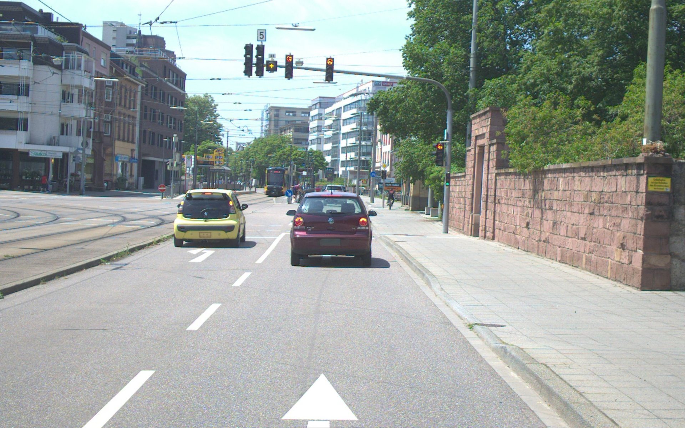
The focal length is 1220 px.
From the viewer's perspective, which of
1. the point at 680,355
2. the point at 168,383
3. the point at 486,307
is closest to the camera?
the point at 168,383

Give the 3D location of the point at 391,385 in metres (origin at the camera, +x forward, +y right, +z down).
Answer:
(9.51, 0.40, 1.35)

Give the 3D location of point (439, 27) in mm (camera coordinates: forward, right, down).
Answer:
(54502, 4438, -8057)

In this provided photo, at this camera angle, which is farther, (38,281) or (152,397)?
(38,281)

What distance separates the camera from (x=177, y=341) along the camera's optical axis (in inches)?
471

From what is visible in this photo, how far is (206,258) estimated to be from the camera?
25.3 meters

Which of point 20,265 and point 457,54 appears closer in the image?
point 20,265

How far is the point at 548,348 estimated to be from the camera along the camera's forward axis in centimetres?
1091

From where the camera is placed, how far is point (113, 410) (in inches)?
323

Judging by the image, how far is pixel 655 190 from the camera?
58.9 ft

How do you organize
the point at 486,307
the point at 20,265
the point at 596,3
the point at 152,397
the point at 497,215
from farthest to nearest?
1. the point at 596,3
2. the point at 497,215
3. the point at 20,265
4. the point at 486,307
5. the point at 152,397

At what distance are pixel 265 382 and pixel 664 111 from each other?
15.2 metres

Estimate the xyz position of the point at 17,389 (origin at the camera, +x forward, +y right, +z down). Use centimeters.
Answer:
(906, -239, 132)

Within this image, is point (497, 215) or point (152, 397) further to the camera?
point (497, 215)

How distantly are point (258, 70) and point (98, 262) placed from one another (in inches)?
788

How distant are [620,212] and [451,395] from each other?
11.8 m

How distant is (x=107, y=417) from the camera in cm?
800

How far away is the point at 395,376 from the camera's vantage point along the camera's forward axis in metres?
9.90

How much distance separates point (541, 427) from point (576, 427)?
0.23 metres

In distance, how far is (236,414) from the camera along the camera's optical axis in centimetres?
820

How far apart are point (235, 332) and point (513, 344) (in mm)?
2974

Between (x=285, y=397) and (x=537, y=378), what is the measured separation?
206 centimetres

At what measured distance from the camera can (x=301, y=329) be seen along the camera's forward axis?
1307 cm
